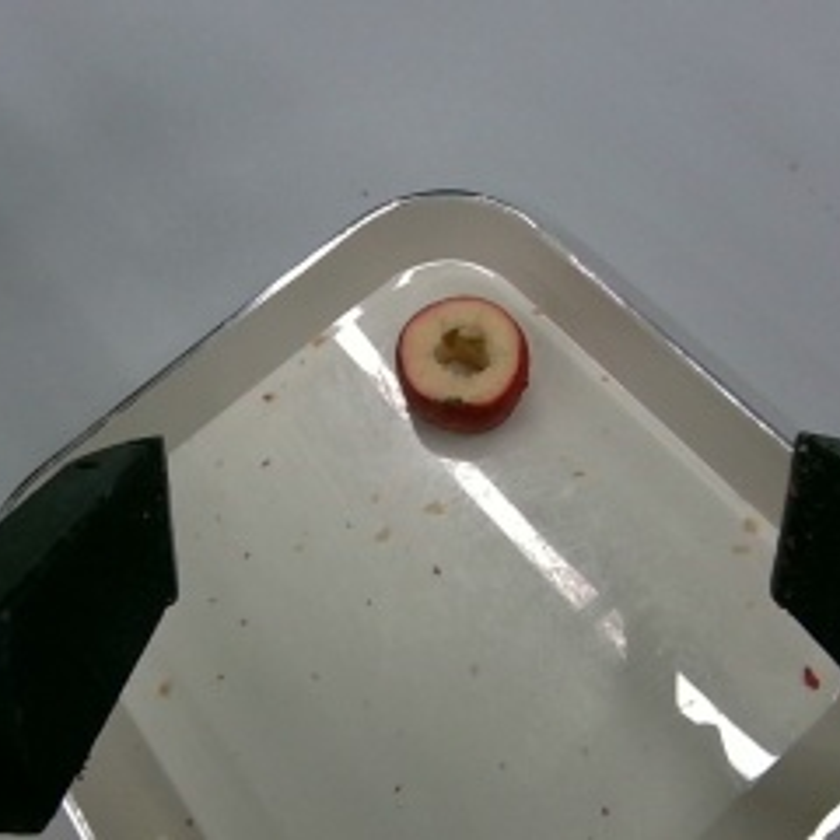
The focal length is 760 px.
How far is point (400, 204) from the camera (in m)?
0.180
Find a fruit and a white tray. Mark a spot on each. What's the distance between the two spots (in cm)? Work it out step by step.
Fruit: pixel (460, 344), depth ≈ 16.7 cm
White tray: pixel (481, 652), depth ≈ 15.7 cm
Offset across the image ≈ 6.5 cm
Depth offset = 16.7 − 15.7 = 1.0 cm
Distance = √(offset across the image² + depth offset²) = √(6.5² + 1.0²) = 6.6 cm
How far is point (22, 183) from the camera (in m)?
0.225
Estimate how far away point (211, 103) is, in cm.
22.7
